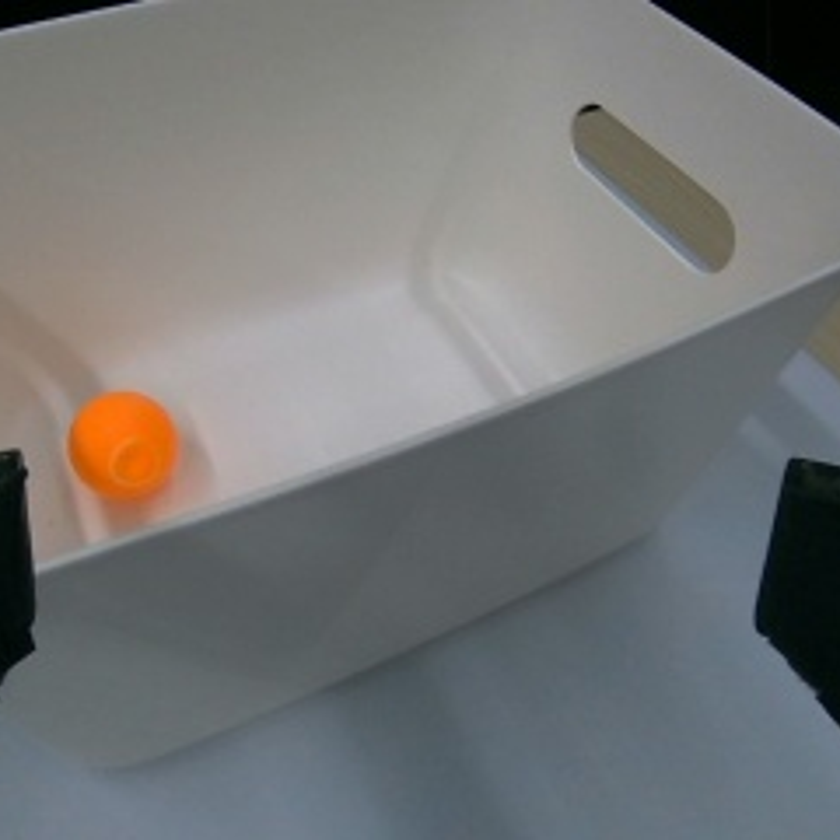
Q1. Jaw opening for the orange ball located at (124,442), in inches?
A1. 1.7

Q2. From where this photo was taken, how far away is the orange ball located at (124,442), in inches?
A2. 11.3

